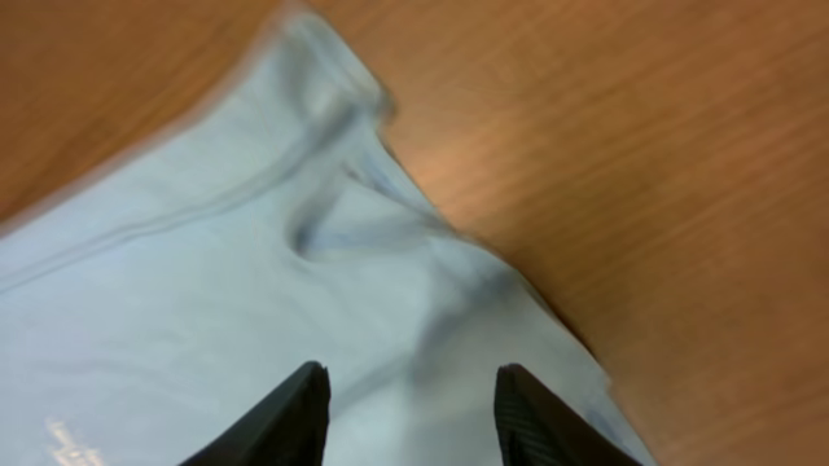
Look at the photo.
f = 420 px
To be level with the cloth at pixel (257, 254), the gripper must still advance eleven centimetres.
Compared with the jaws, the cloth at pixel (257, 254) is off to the left.
